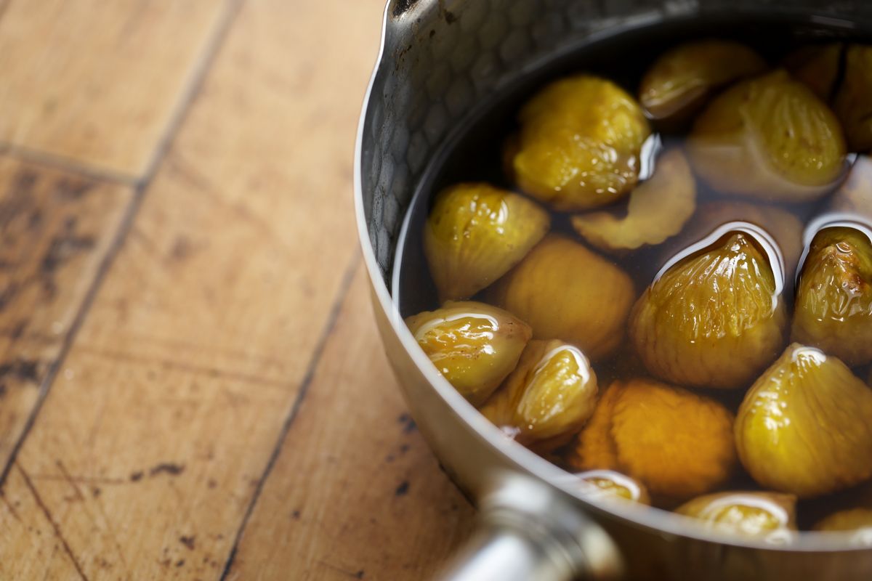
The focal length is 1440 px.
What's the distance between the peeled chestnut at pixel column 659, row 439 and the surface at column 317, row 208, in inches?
4.6 inches

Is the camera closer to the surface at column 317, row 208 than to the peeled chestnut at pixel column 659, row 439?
no

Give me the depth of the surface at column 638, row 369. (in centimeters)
30.0 centimeters

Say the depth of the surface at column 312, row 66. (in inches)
15.1 inches

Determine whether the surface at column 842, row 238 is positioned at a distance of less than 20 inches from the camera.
yes

